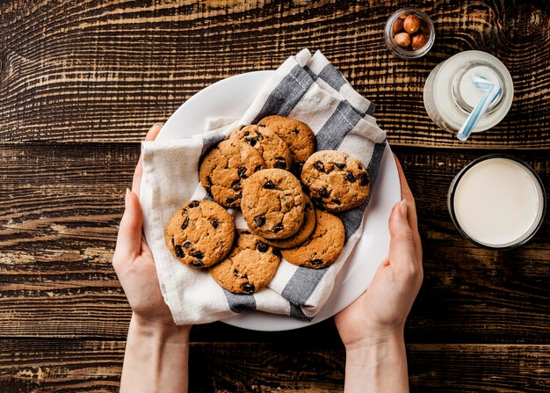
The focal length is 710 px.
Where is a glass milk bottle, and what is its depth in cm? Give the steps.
Location: (463, 91)
Opposite edges: (424, 105), (510, 76)
Span in pixels = sqrt((510 - 424)^2 + (105 - 76)^2) = 91 px
True span: about 9.0 cm
Distance = focal length * true span / span in pixels = 710 * 9.0 / 91 = 70.2 cm
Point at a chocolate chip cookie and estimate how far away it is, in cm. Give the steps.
Location: (336, 180)
Opposite edges: (304, 165), (367, 195)
Span in pixels = sqrt((367 - 304)^2 + (195 - 165)^2) = 70 px
True span: about 6.4 cm
Distance = focal length * true span / span in pixels = 710 * 6.4 / 70 = 64.9 cm
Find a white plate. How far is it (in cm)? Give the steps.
Location: (374, 219)
Opposite edges: (207, 87), (365, 287)
Span in pixels = sqrt((365 - 207)^2 + (287 - 87)^2) = 255 px
True span: about 23.7 cm
Distance = focal length * true span / span in pixels = 710 * 23.7 / 255 = 66.0 cm
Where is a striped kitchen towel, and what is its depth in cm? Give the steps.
Location: (180, 184)
Opposite edges: (172, 313), (341, 76)
Span in pixels = sqrt((341 - 172)^2 + (313 - 76)^2) = 291 px
True span: about 26.7 cm
Distance = focal length * true span / span in pixels = 710 * 26.7 / 291 = 65.1 cm
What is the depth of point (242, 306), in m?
0.645
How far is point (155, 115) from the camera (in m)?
0.738
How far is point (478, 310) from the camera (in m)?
0.746
